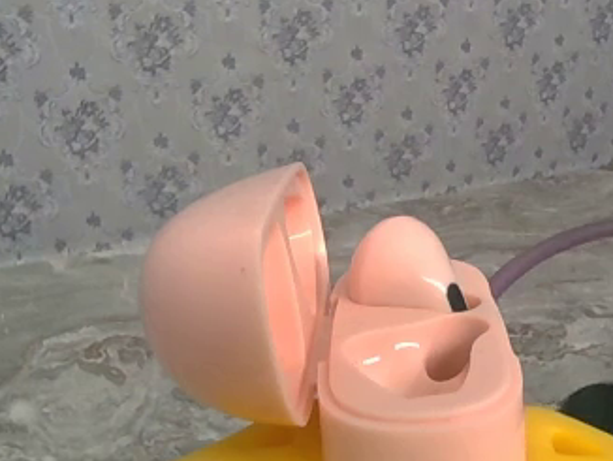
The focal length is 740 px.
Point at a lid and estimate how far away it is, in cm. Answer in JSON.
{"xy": [235, 275], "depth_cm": 6.5}
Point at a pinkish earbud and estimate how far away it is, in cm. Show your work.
Location: (401, 270)
Endpoints: (352, 258), (449, 266)
Size in the image = sqrt((449 - 352)^2 + (266 - 258)^2) = 97 px
Actual size: about 1.2 cm
Depth = focal length * actual size / size in the image = 740 * 1.2 / 97 = 9.2 cm
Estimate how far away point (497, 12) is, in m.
0.721
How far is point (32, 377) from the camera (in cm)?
47.1
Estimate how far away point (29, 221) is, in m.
0.589
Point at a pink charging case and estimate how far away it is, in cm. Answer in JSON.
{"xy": [410, 379], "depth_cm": 7.5}
